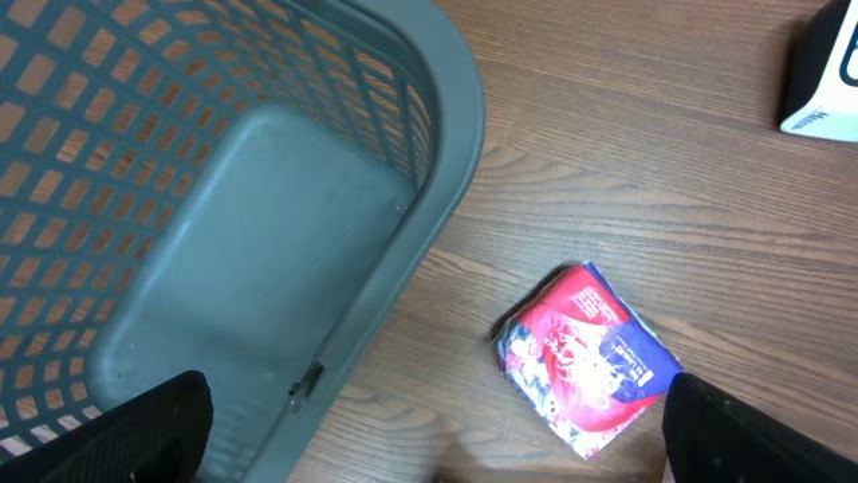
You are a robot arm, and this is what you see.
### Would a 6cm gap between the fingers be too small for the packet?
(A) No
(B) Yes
B

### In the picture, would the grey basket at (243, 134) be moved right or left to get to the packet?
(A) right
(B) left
A

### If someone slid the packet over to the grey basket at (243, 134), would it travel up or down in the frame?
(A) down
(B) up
B

